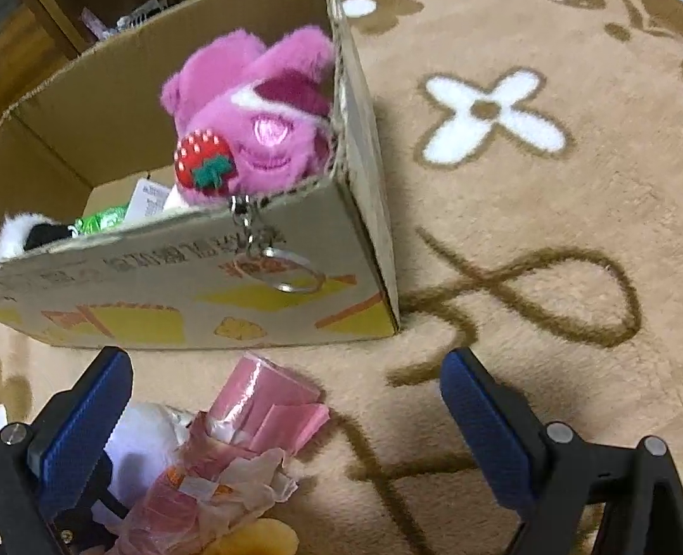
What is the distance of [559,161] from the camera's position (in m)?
0.178

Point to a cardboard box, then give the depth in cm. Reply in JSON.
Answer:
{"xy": [175, 290], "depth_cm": 11.9}

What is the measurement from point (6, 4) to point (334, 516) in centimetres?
149.4

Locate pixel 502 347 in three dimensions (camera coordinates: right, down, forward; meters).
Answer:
(0.069, 0.030, 0.155)

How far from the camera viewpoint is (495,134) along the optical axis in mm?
198

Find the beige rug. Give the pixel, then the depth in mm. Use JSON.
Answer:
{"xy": [574, 214], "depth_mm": 164}

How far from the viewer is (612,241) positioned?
15.3 cm

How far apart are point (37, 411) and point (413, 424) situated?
24.7 centimetres

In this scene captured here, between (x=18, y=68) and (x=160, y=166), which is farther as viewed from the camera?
(x=18, y=68)

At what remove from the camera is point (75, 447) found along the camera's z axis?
6.7 centimetres

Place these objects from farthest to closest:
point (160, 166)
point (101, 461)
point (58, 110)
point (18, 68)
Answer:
point (18, 68)
point (160, 166)
point (58, 110)
point (101, 461)

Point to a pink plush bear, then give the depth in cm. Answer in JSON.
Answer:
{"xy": [257, 125], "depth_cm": 9.5}

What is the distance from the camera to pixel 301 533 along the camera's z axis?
143 mm

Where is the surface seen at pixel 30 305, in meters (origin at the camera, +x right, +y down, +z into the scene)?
(-0.143, 0.017, 0.139)

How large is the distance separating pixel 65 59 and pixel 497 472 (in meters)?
1.464

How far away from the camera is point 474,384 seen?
0.309 ft

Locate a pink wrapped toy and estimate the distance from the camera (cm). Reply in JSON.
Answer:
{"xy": [219, 474], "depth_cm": 12.4}

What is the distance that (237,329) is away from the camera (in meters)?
0.157

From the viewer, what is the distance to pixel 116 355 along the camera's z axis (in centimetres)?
9.6

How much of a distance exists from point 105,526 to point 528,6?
1.430 feet

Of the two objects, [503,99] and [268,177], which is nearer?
[268,177]
